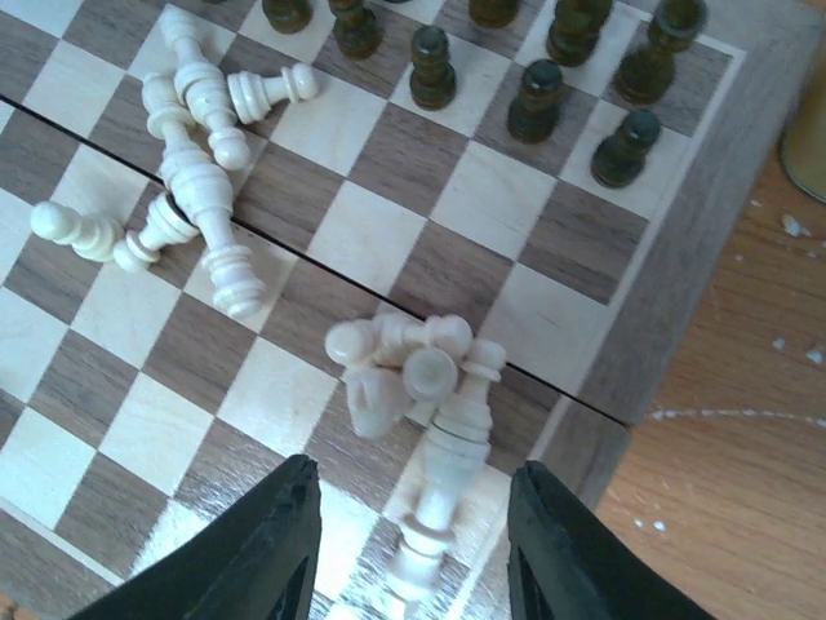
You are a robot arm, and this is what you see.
From this photo, how wide is the dark square at (x=411, y=154) in mm?
29mm
